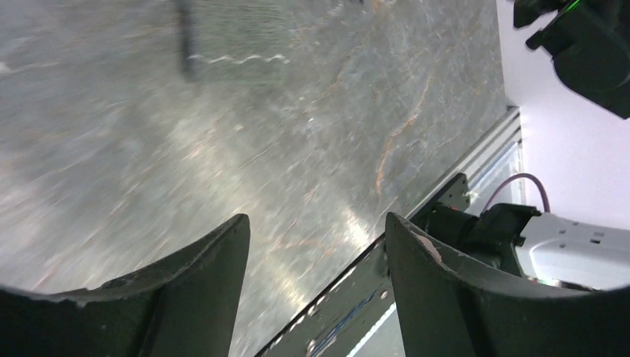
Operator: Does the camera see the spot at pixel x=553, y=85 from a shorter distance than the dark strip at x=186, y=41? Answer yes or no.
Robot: no
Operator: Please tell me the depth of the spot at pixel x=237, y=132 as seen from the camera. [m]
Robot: 0.290
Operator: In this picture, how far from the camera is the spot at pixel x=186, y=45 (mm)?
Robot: 250
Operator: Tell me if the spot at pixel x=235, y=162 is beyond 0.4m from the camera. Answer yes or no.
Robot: no
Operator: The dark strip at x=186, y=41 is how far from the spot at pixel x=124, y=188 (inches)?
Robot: 4.9
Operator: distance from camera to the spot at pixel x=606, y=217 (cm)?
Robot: 60.5
